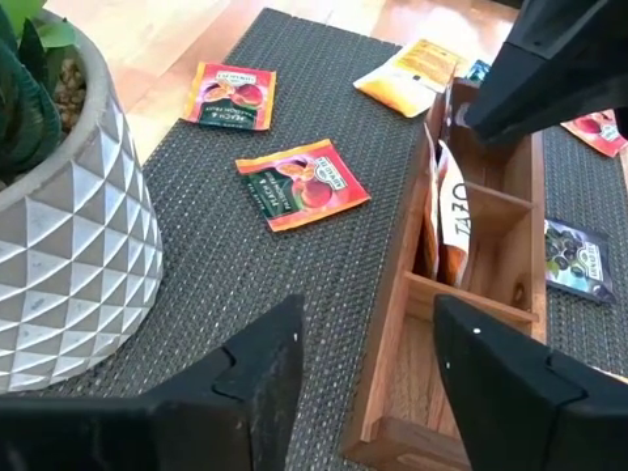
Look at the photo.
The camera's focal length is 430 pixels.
Operator: Does the spot at [364, 195] sit beyond the 10 centimeters mark from the camera? Return a boolean.
Robot: True
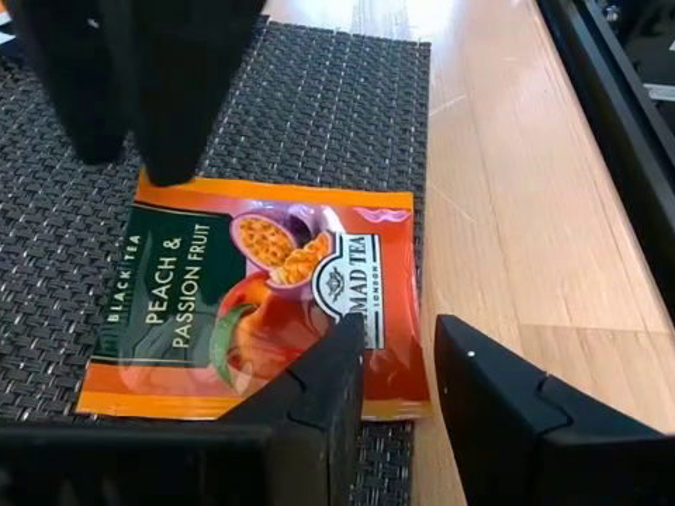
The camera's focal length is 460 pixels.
Operator: Does the spot at [280, 323] sit beyond the 18 centimeters mark from the camera? Return a boolean.
Robot: False
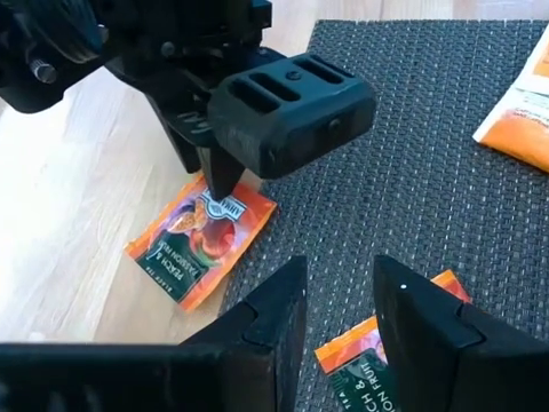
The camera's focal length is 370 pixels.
Operator: Does the spot at [347, 330] sit beyond the 11 centimeters mark from the camera? Return a boolean.
Robot: True
